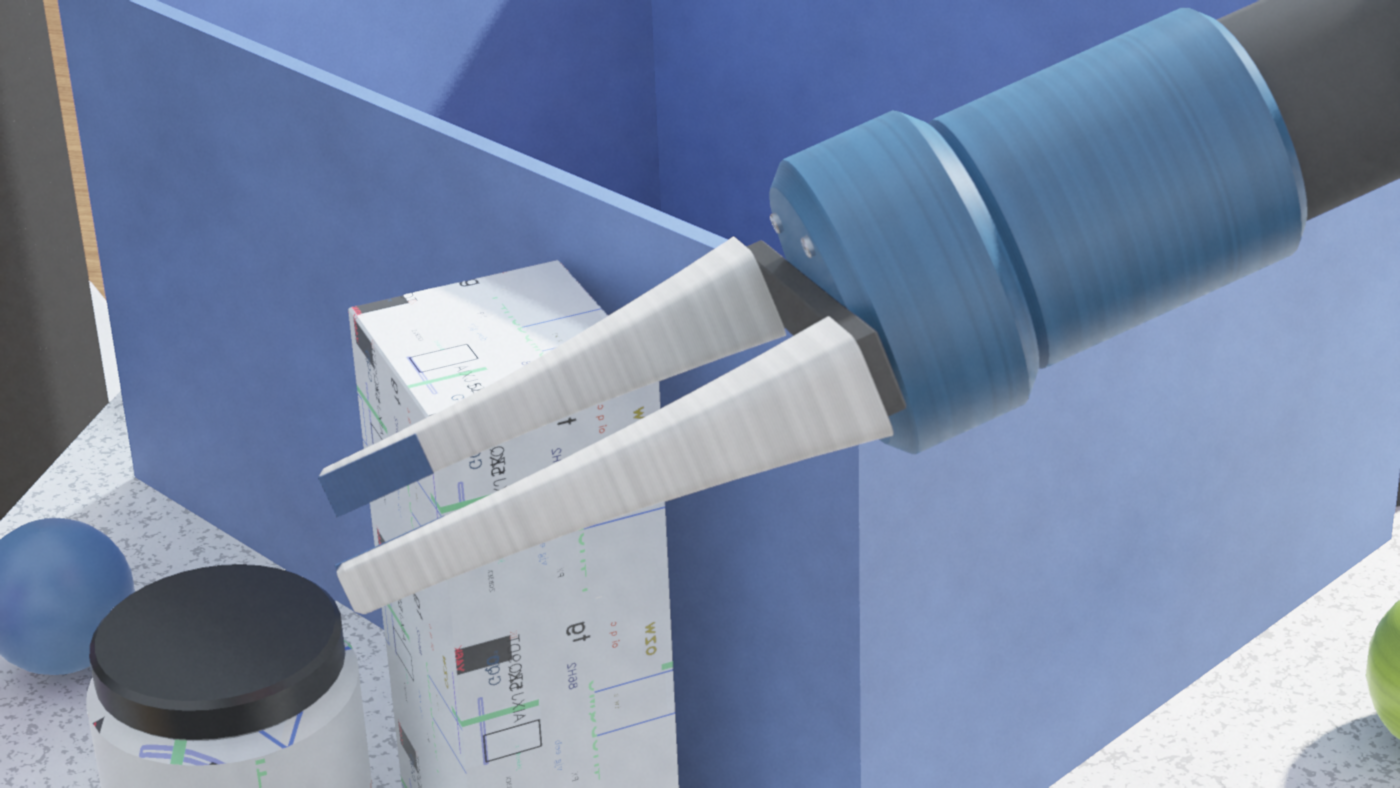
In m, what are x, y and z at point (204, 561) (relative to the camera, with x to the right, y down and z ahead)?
(-0.192, 0.065, 1.056)

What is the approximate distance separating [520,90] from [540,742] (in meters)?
0.43

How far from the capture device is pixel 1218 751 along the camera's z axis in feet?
3.06

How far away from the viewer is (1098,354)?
2.781 ft

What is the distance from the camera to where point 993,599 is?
852 mm

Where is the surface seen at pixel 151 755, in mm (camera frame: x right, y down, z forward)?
(-166, 109, 825)

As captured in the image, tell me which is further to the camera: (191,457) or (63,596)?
(191,457)

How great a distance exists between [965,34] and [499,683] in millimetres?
402

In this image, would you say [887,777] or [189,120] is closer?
[887,777]

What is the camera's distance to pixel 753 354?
2.599ft

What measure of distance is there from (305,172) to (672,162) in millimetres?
350

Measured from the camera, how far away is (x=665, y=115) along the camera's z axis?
4.095 feet

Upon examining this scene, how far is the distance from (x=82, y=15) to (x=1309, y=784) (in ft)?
1.69

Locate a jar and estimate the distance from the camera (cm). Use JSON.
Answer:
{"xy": [227, 685], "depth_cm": 82.2}

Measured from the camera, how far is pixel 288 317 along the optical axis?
97.5cm

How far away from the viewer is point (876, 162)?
0.61 m

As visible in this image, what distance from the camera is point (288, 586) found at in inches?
34.16
